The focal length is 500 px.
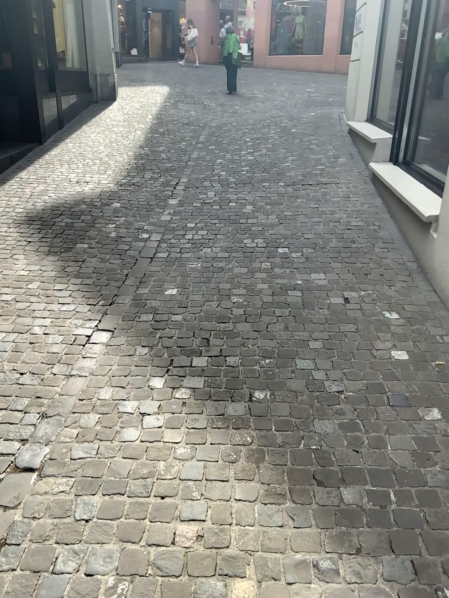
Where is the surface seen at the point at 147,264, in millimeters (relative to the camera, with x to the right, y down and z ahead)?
(-613, -229, 4004)

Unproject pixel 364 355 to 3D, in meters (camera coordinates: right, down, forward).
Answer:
(0.79, 0.35, 2.78)

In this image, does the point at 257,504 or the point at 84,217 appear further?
the point at 84,217

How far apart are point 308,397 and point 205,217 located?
285 cm

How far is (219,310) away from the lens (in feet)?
10.8

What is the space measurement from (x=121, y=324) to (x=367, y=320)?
1.55 m

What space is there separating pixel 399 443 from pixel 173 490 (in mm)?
976

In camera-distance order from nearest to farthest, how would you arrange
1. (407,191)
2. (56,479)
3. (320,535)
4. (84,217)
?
(320,535) < (56,479) < (407,191) < (84,217)

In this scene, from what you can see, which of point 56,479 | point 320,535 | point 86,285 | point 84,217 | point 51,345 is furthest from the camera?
point 84,217

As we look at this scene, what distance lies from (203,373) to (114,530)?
103cm

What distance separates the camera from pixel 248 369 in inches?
106

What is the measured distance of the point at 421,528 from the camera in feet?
5.69

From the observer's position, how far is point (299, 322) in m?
3.14

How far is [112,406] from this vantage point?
2395mm

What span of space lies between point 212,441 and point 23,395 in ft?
3.32

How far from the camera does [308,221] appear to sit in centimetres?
475

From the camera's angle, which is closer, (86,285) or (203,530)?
(203,530)

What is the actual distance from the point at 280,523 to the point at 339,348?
4.22 feet

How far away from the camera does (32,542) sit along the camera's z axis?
1711mm

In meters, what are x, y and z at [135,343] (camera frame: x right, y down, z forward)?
(-0.52, 0.30, 2.94)

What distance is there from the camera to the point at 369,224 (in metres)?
4.67

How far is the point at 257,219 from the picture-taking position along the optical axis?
4.84 metres
